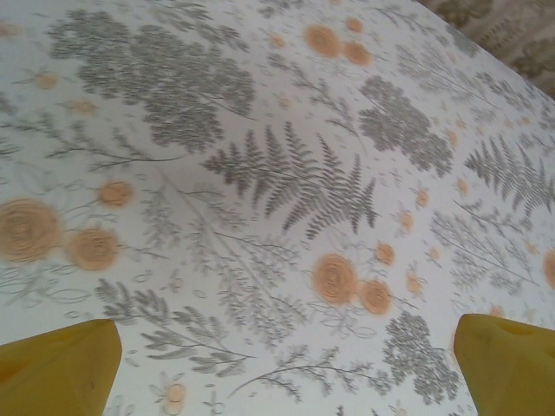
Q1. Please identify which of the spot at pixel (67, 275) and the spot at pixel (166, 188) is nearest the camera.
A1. the spot at pixel (67, 275)

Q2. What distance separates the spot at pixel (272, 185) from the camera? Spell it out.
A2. eleven inches

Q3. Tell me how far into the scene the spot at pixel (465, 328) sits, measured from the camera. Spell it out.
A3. four inches

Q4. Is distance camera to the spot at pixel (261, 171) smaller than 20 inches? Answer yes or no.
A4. yes

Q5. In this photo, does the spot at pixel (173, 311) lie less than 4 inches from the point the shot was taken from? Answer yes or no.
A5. no

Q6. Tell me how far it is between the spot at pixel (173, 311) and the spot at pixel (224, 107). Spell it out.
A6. six inches

